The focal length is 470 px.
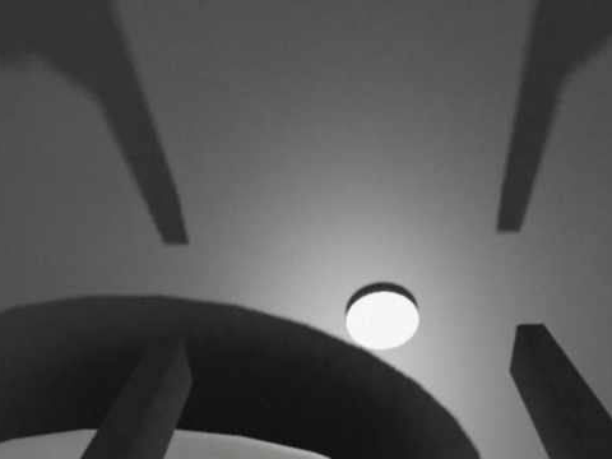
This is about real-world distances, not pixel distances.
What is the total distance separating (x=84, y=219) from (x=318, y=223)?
0.183ft

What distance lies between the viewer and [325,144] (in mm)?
105

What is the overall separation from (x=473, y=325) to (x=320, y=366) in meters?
0.045

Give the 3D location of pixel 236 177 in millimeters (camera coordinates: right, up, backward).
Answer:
(-16, 12, -110)

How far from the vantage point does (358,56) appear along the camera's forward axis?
0.313 ft

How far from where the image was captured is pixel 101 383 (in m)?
0.144

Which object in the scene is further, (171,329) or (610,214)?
(171,329)

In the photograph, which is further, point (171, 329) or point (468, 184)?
point (171, 329)

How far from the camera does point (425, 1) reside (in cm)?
9.0

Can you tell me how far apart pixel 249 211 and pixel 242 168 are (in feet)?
0.035

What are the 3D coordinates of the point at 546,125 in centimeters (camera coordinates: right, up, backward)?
(5.3, 2.3, -10.0)

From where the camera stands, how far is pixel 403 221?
113 mm

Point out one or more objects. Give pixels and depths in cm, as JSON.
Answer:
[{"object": "coin", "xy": [381, 318], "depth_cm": 12.5}]

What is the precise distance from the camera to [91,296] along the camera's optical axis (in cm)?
12.8

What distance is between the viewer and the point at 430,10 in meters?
0.090

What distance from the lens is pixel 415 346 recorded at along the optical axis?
0.431 ft

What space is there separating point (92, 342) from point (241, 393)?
44 millimetres
